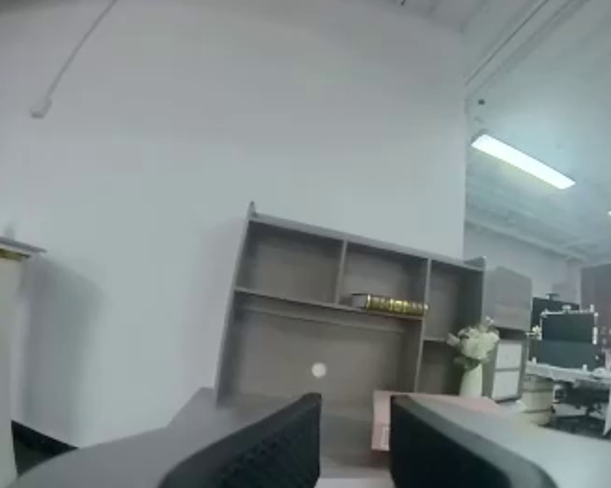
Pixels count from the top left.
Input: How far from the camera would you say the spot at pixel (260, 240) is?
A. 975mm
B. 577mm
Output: A
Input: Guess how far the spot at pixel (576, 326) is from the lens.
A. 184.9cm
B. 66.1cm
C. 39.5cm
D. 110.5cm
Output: A
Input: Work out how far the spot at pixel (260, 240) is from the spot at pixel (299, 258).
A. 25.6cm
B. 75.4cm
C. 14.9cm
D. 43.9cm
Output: C
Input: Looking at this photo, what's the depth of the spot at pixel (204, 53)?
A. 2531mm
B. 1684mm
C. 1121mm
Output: C
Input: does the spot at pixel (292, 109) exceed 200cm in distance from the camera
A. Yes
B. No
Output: B
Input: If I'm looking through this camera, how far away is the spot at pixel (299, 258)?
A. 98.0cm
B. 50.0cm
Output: A
